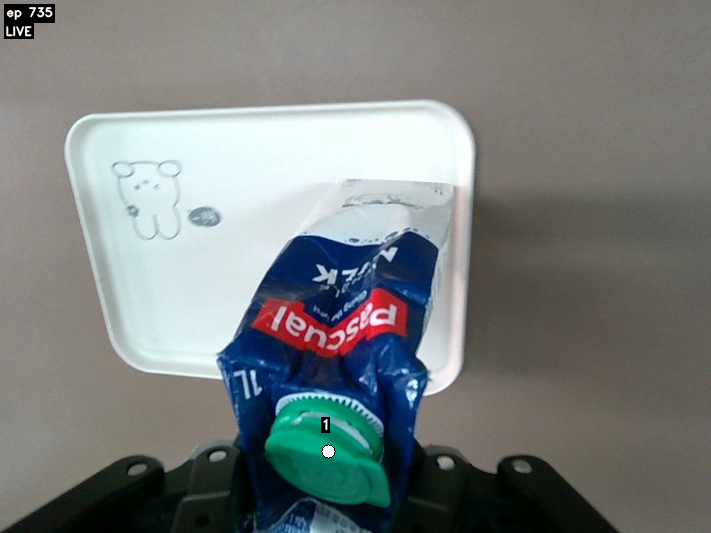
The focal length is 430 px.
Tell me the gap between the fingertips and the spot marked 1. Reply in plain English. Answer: Distance is 6.1 centimeters.
